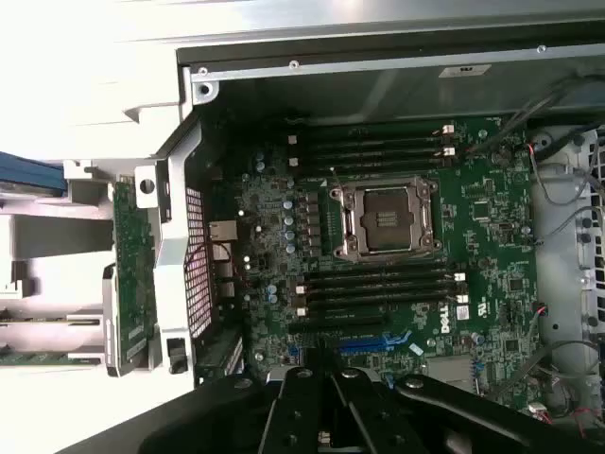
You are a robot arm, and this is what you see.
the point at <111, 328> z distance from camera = 0.288 m
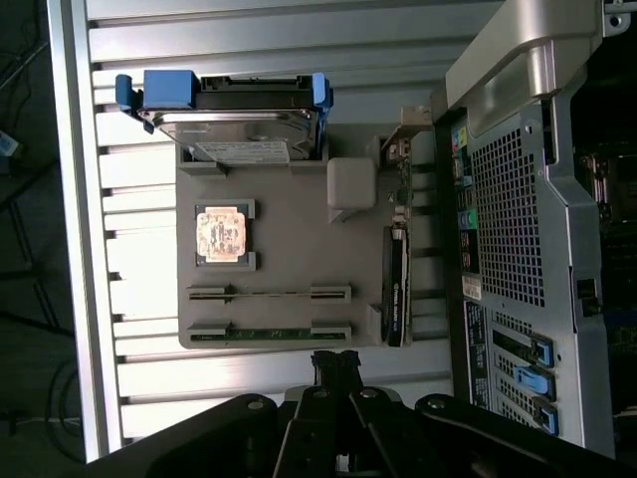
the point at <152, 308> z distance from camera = 0.366 m
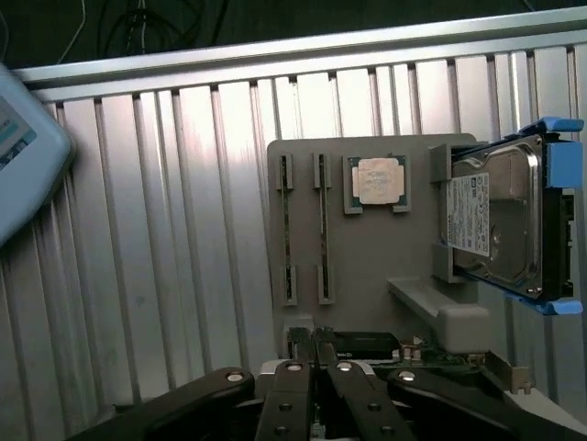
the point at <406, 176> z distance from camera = 0.341 m
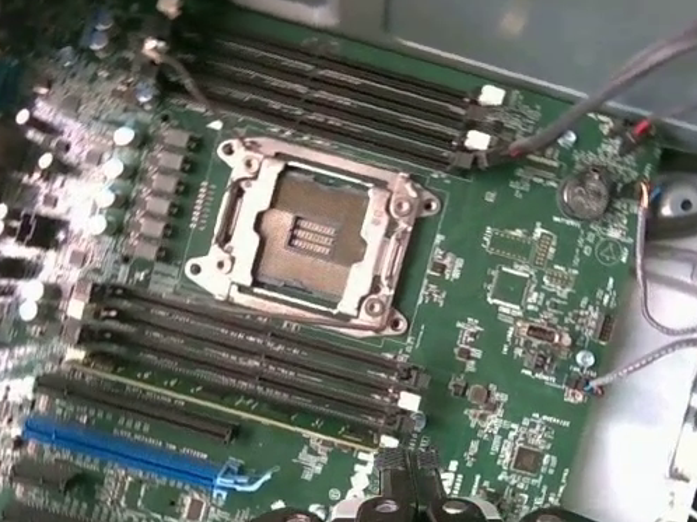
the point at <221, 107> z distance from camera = 0.256 m
